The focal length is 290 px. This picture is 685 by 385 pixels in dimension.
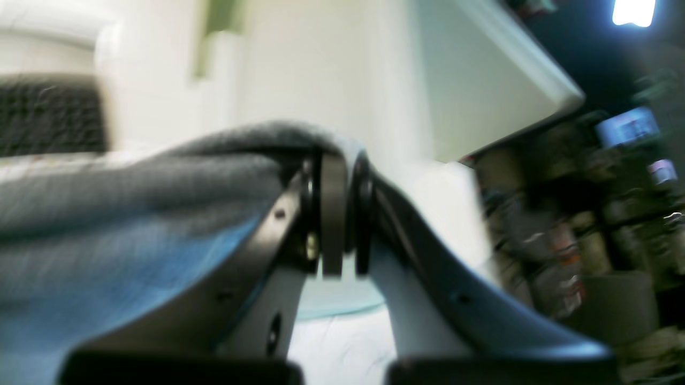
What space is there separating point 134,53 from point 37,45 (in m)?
0.146

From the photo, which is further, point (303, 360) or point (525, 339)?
point (303, 360)

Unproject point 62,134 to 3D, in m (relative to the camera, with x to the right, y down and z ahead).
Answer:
(-0.466, -0.097, 0.482)

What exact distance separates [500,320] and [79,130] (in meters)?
0.668

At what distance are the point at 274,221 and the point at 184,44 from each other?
0.773 meters

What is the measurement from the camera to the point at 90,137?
0.505m

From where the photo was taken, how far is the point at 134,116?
56.2 cm

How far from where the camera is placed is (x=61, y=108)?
491 millimetres

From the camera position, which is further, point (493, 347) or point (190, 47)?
point (190, 47)

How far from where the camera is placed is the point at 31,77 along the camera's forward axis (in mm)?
479

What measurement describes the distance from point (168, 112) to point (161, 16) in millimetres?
248

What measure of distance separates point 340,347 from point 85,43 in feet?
2.637

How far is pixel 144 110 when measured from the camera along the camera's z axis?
22.70 inches

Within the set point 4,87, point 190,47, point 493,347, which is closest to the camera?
point 493,347

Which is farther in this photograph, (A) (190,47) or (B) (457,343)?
(A) (190,47)

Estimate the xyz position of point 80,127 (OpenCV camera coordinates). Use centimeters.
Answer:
(-45.2, -11.3, 50.0)

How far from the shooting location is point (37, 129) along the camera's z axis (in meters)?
0.463

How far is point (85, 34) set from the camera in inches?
21.79

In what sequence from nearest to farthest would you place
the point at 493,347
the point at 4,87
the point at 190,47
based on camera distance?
the point at 493,347, the point at 4,87, the point at 190,47

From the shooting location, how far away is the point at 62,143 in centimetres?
47.8

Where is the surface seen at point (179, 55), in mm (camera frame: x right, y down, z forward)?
(-369, -312, 662)

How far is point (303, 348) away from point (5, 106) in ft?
2.161

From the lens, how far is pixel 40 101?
1.563ft
